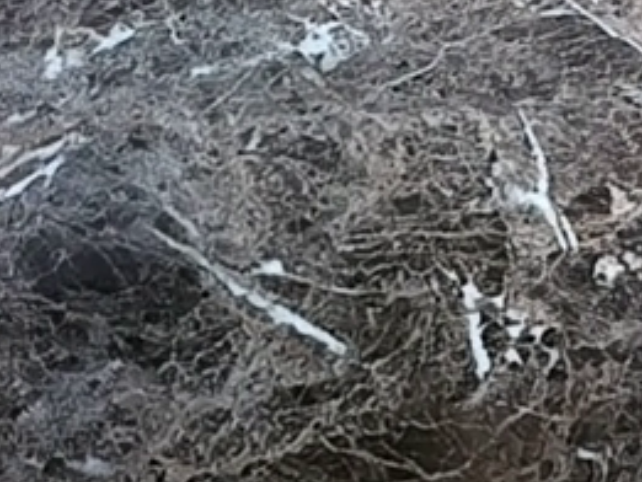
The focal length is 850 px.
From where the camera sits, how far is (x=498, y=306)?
33.0 cm

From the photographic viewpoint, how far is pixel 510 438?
12.08 inches

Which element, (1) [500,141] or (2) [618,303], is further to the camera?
(1) [500,141]

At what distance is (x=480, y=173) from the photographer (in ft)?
1.165

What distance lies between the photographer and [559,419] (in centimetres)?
31.4

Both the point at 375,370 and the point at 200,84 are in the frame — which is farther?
the point at 200,84

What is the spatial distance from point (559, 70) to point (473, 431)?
18.5cm

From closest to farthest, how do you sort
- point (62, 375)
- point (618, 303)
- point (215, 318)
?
point (62, 375)
point (215, 318)
point (618, 303)

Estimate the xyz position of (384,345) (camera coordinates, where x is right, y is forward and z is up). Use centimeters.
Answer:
(2.4, 31.4, -3.9)

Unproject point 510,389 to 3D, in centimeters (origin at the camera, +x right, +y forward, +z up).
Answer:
(7.3, 31.5, -5.7)

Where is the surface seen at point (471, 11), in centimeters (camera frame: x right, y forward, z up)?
(7.3, 39.6, 11.2)

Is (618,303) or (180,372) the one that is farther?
(618,303)

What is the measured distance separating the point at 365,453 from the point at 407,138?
0.135 meters

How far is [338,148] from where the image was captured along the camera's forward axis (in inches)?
13.65

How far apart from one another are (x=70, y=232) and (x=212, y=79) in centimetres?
9.1

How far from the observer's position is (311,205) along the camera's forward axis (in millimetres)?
333

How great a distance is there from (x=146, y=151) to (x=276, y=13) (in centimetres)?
9.3

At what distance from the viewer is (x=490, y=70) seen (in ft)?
1.251

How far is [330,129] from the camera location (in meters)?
0.350

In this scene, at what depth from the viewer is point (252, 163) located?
1.103ft

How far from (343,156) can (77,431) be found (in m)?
0.153

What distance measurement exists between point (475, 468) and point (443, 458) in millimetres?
13

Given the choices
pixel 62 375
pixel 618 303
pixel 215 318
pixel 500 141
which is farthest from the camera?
pixel 500 141
